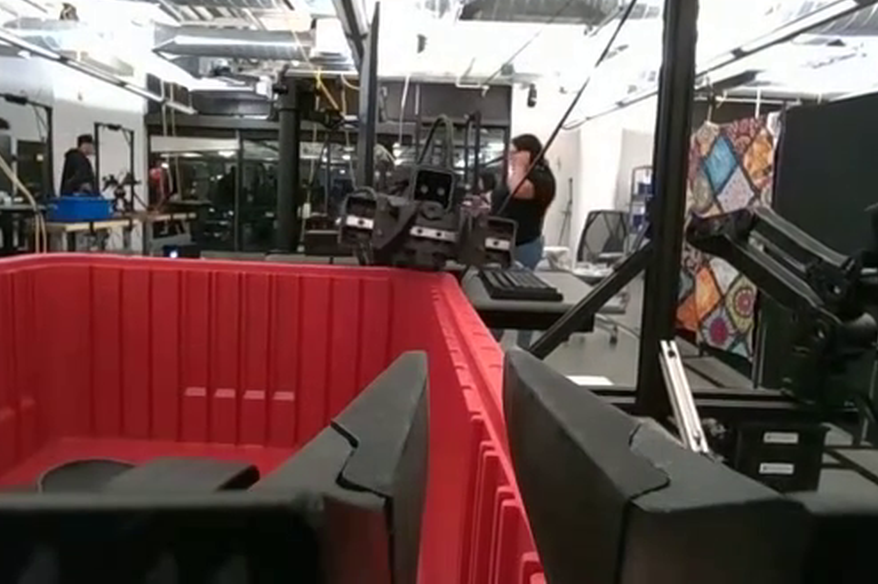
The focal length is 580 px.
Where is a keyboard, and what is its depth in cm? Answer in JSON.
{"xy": [510, 284], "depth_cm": 139.3}
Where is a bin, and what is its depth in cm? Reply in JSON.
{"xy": [29, 363], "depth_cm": 57.8}
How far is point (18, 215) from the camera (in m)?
4.43
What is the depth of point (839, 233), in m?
3.53
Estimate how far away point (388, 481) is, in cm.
6.2
